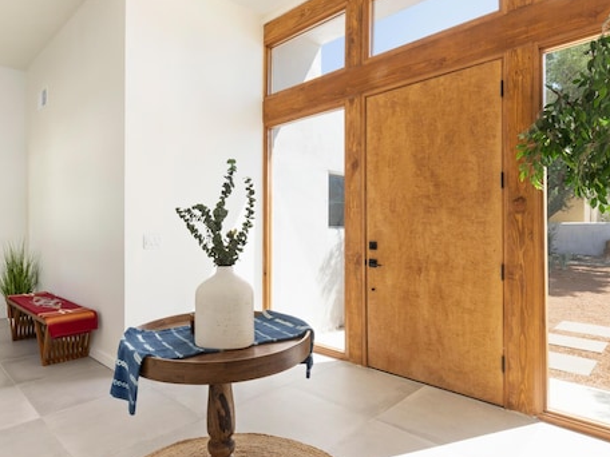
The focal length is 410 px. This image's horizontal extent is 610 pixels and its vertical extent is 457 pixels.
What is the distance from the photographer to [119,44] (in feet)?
11.3

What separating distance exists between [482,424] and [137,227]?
2907mm

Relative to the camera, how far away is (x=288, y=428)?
2.54 meters

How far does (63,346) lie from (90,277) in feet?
2.18

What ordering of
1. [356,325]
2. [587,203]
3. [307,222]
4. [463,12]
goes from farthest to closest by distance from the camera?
1. [307,222]
2. [356,325]
3. [463,12]
4. [587,203]

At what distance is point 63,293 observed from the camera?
435 centimetres

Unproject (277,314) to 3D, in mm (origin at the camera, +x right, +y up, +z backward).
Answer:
(-146, -442, -2107)

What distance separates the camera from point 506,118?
2.87 m

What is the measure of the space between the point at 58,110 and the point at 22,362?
9.20ft

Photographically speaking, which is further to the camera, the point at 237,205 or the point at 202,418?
the point at 237,205

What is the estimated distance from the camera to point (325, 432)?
2.50 metres

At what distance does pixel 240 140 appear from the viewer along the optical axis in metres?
4.29

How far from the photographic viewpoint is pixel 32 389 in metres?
2.98

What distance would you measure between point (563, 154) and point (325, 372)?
7.66 ft

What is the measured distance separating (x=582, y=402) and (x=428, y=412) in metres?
0.95

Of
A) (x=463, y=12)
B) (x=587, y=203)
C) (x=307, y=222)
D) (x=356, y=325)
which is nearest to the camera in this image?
(x=587, y=203)

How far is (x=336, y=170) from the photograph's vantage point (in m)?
5.40

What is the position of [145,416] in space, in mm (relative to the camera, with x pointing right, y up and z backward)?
(-1049, -1228, -2616)

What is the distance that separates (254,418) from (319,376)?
0.87 metres

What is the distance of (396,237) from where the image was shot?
3439 mm

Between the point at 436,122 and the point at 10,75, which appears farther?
the point at 10,75

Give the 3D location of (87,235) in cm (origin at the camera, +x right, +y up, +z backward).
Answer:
(-214, -7, -388)

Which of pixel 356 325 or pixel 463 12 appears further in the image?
pixel 356 325
